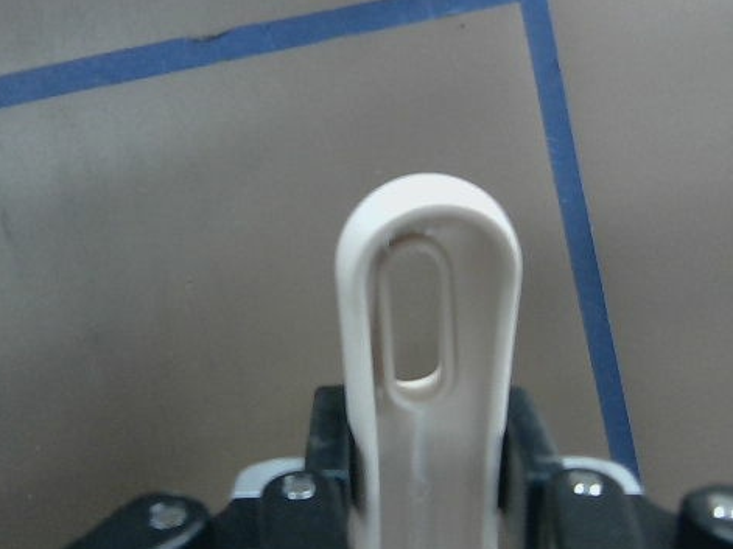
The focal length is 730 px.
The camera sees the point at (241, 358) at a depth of 25.0 cm.
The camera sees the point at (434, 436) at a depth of 15.3 cm.
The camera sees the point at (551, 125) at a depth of 25.4 cm.
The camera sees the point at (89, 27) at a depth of 23.1 cm.
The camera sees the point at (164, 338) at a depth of 24.6 cm.
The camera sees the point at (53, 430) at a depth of 24.6 cm.
